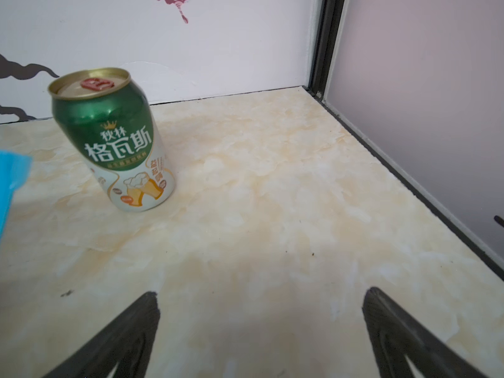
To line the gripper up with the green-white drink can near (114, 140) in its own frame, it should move 10.9 centimeters left and 3.9 centimeters up.
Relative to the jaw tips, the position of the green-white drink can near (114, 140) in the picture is higher.
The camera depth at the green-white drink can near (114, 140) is 16.1 centimeters.
